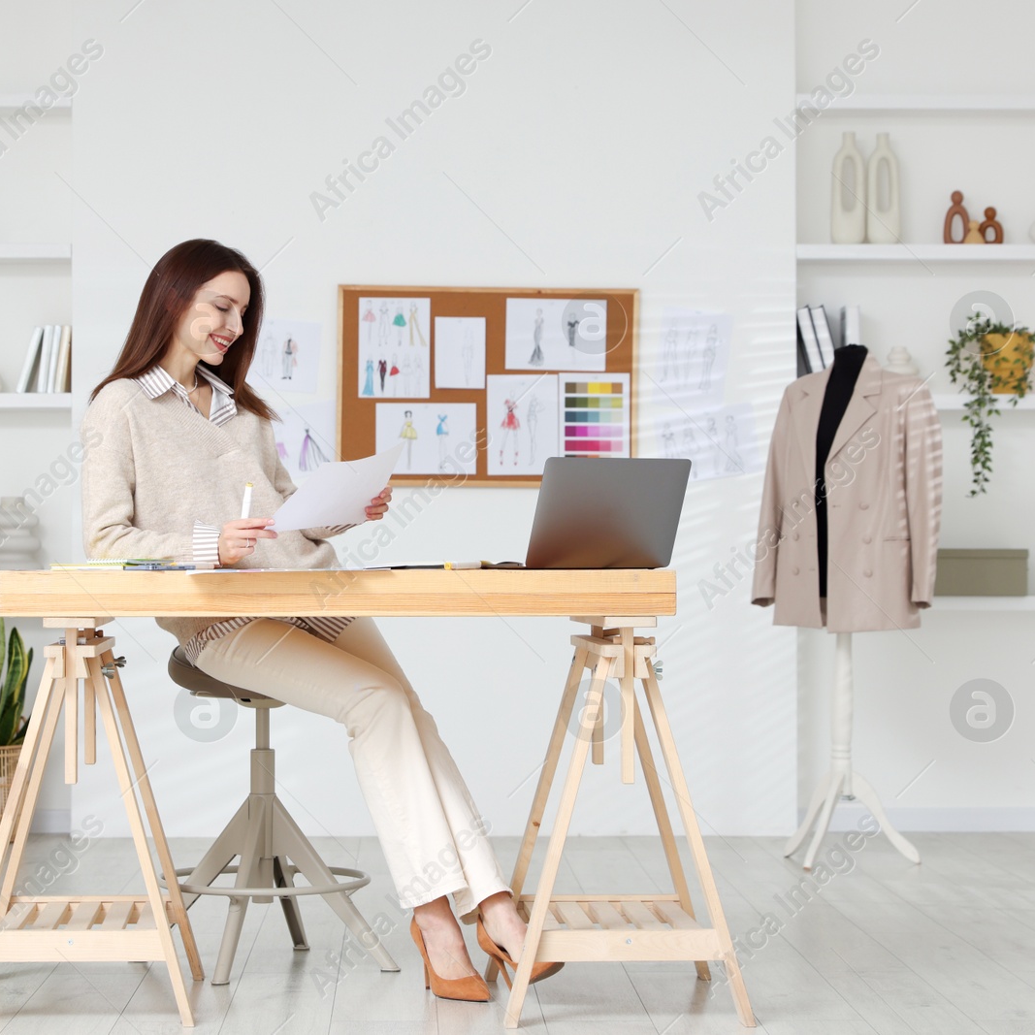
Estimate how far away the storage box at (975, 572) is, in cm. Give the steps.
Opposite edges: (936, 572), (1027, 572)
True size ≈ 27.2 cm
Apparent size = 1027 - 936 = 91 px
Focal length ≈ 1250 px
Depth = focal length * true size / apparent size = 1250 * 27.2 / 91 = 373.6 cm
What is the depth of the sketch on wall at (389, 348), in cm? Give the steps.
Opposite edges: (394, 297), (394, 398)
True size ≈ 30.1 cm
Apparent size = 398 - 297 = 101 px
Depth = focal length * true size / apparent size = 1250 * 30.1 / 101 = 372.5 cm
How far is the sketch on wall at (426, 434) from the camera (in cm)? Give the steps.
Opposite edges: (375, 439), (476, 439)
True size ≈ 30.2 cm
Apparent size = 476 - 375 = 101 px
Depth = focal length * true size / apparent size = 1250 * 30.2 / 101 = 373.8 cm
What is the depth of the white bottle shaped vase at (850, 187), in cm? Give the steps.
Opposite edges: (848, 131), (848, 244)
True size ≈ 35.1 cm
Apparent size = 244 - 131 = 113 px
Depth = focal length * true size / apparent size = 1250 * 35.1 / 113 = 388.3 cm
